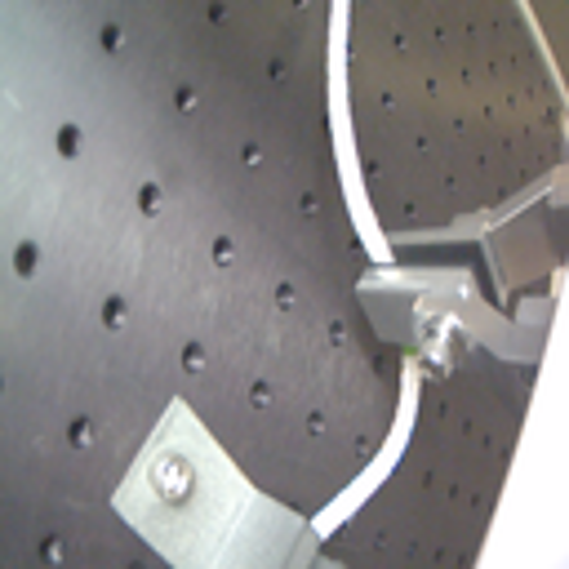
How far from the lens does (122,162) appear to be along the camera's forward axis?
0.12m

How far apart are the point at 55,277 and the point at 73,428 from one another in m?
0.03

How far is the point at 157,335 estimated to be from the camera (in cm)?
12.2

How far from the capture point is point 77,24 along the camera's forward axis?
0.11m

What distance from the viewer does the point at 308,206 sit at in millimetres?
157

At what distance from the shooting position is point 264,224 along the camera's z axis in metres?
0.14

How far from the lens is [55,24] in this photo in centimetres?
10.4

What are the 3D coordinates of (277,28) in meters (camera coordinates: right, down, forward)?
(-0.001, -0.063, 0.145)

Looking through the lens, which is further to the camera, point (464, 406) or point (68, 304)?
point (464, 406)

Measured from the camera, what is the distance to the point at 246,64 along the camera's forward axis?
13.9 cm

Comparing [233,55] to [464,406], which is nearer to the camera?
[233,55]

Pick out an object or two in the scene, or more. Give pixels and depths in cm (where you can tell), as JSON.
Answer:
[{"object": "cable", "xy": [344, 135]}, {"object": "fixture", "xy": [202, 500], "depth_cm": 12.6}]

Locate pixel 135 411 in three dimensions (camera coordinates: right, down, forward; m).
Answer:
(-0.038, 0.024, 0.118)

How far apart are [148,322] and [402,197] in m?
0.11

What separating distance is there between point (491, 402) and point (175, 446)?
174mm

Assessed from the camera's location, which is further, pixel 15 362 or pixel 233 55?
pixel 233 55

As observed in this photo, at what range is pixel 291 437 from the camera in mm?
149
